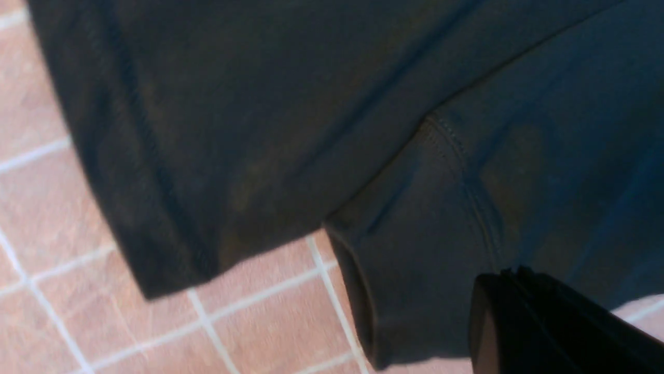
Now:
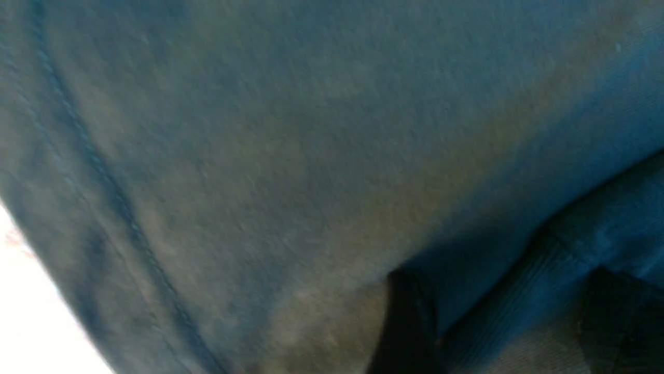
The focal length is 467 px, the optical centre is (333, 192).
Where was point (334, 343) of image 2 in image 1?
[274, 207]
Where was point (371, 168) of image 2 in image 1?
[308, 73]
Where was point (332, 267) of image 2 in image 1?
[277, 145]
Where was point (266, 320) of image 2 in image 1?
[226, 185]
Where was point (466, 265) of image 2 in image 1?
[368, 150]
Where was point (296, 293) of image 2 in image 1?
[250, 164]
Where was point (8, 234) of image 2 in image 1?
[35, 99]
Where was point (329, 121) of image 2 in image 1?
[282, 37]
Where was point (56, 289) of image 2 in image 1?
[65, 148]
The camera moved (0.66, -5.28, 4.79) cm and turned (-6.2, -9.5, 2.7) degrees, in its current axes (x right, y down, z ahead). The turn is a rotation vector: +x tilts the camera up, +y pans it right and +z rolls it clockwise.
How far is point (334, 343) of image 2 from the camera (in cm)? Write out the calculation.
Same point in image 1: (274, 207)
Lens distortion: small
Without the rotation = (274, 207) rotated by (6.2, 9.5, -2.7) degrees = (351, 157)
Disparity in y = 157 - 343 = -186 px
Pixels from centre = 157 - 192 = -35 px
Depth = (focal length · move down - pixels from centre · move ahead) / disparity = (467 · (-5.28) - (-35) · 4.79) / (-186) = (-2465.76 - (-167.65)) / (-186) = -2298.11 / (-186) = 12.4 cm
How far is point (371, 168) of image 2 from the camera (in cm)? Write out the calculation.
Same point in image 1: (308, 73)
Lens distortion: small
Without the rotation = (308, 73) rotated by (6.2, 9.5, -2.7) degrees = (379, 16)
Disparity in y = 16 - 168 = -152 px
Pixels from centre = 16 - 192 = -176 px
Depth = (focal length · move down - pixels from centre · move ahead) / disparity = (467 · (-5.28) - (-176) · 4.79) / (-152) = (-2465.76 - (-843.04)) / (-152) = -1622.72 / (-152) = 10.7 cm
